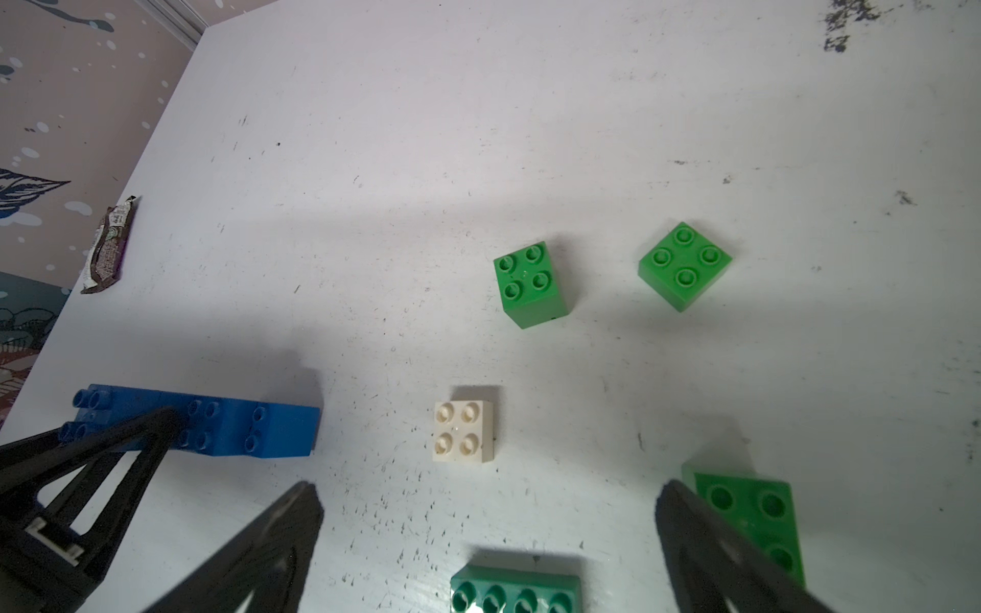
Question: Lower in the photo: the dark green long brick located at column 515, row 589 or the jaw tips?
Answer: the dark green long brick located at column 515, row 589

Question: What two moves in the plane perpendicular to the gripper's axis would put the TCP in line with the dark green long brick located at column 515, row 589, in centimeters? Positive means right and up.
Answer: [1.2, -10.4]

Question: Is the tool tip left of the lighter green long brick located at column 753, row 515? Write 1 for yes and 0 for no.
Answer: 1

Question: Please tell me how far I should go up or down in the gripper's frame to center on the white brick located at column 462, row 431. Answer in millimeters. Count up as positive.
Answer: -63

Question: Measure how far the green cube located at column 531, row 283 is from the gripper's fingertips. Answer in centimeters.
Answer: 11.4

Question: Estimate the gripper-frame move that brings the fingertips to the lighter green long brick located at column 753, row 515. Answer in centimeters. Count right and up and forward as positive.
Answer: [9.9, -3.7, 2.1]

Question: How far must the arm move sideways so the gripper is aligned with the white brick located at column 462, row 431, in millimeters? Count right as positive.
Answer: -16

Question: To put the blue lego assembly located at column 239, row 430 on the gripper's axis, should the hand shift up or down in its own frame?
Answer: down

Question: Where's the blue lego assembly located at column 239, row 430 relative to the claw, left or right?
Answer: left

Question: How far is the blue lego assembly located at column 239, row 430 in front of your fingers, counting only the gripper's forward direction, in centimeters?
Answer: 9.7

